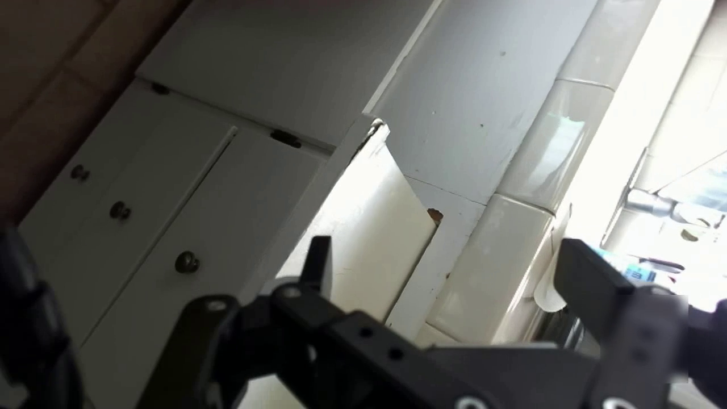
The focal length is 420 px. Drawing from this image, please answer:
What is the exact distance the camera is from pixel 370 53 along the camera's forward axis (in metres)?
0.61

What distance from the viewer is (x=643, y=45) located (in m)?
0.46

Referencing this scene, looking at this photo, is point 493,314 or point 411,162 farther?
point 411,162

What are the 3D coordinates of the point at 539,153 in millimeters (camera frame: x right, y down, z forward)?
(185, -56, 445)

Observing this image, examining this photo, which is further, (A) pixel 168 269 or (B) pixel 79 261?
(B) pixel 79 261

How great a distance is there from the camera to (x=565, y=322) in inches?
24.27

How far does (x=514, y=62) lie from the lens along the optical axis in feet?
1.69

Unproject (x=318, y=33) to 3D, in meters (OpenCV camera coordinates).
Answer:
(-0.078, -0.281, 0.678)

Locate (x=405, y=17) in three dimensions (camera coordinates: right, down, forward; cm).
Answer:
(5.8, -27.8, 61.4)

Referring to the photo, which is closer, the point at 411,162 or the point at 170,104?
the point at 411,162

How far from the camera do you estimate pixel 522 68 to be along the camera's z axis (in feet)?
1.66

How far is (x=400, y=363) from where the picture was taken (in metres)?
0.08

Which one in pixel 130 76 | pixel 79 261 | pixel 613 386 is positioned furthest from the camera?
pixel 130 76

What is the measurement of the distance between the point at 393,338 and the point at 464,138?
0.44 meters

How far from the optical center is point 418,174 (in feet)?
1.65

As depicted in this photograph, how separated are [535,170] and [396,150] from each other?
0.556 ft

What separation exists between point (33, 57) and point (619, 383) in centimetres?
95.1

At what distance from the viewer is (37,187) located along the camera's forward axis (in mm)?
797

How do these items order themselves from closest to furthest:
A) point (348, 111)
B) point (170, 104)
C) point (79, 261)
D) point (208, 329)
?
point (208, 329) < point (348, 111) < point (79, 261) < point (170, 104)

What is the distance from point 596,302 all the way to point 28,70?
0.93m

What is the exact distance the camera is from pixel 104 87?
823mm

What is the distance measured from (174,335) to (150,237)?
596mm

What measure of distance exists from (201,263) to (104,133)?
43.9cm
